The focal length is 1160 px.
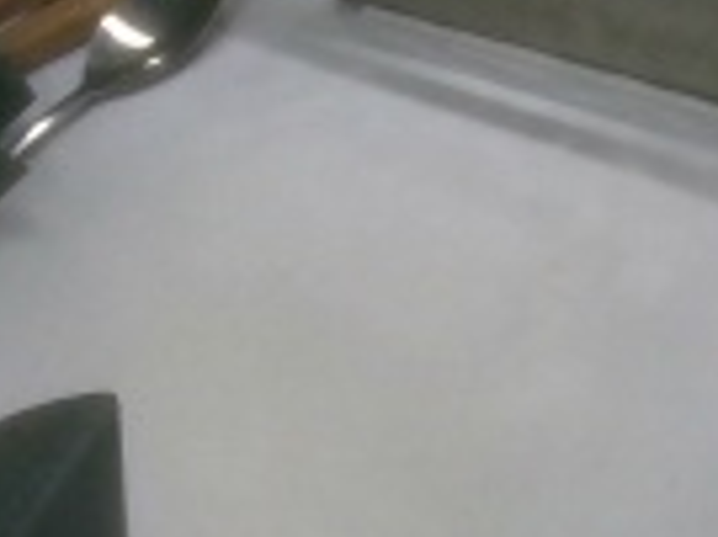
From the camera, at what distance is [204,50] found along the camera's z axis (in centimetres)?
33.4

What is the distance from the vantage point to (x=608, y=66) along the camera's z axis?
0.887 feet

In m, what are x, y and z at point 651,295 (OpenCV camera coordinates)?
(0.057, 0.005, 0.223)

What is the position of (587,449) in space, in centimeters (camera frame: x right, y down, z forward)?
(4.0, 3.2, 20.0)

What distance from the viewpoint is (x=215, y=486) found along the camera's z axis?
0.707 ft

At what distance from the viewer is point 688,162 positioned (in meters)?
0.247

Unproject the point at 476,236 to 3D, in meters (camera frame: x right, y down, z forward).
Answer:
(0.025, -0.006, 0.248)

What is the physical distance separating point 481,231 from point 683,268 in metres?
0.044

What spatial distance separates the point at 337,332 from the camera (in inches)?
9.34

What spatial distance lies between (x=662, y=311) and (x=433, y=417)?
0.048 meters

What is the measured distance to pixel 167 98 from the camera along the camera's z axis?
32.1 centimetres

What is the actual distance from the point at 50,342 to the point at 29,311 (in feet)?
0.048

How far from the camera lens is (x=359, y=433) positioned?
21.6 cm

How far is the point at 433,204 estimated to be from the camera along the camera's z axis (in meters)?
0.259

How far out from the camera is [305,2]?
0.338 meters

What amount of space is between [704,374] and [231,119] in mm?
149

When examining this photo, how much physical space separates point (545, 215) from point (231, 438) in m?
0.081
